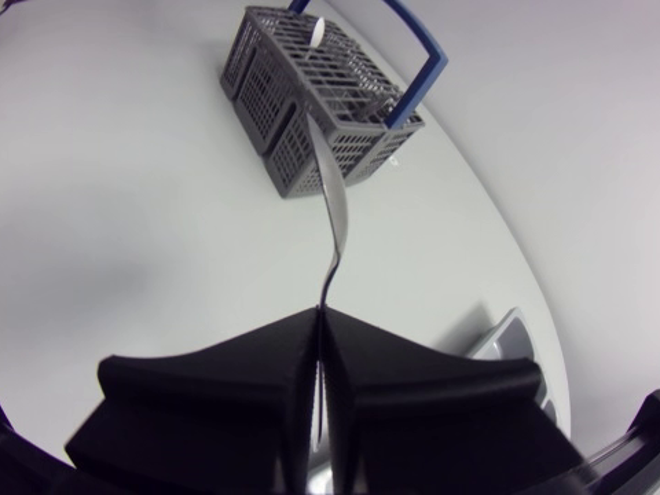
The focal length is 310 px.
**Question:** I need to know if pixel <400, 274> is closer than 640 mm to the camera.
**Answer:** yes

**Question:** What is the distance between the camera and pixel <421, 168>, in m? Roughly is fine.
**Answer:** 0.51

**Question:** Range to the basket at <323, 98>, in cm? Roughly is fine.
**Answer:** 25

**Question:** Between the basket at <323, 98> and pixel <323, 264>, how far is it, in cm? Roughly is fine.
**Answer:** 17

